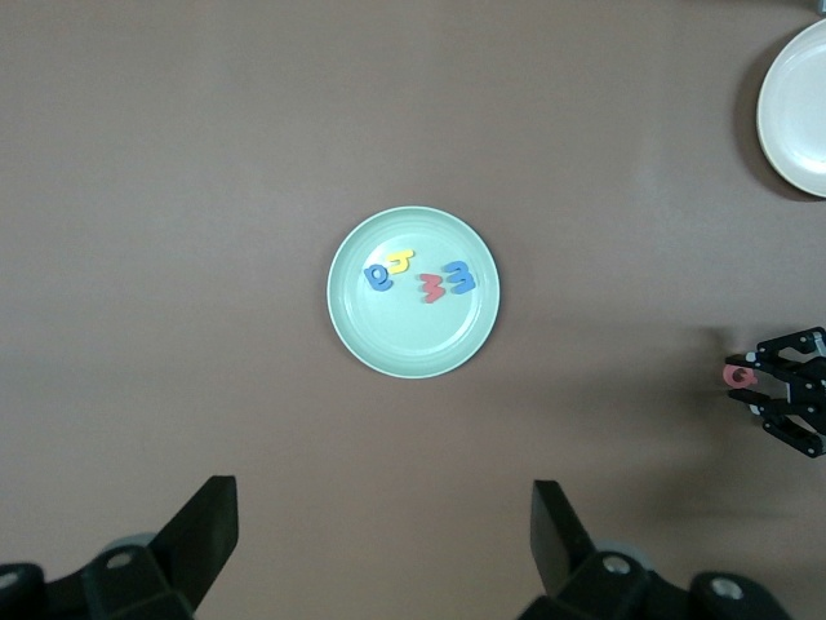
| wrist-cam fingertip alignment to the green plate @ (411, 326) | 2 millimetres to the right, 11 millimetres up |
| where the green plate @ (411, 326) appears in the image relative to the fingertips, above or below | above |
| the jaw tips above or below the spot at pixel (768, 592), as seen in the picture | above |
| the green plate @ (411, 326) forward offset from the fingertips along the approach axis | 438 millimetres |
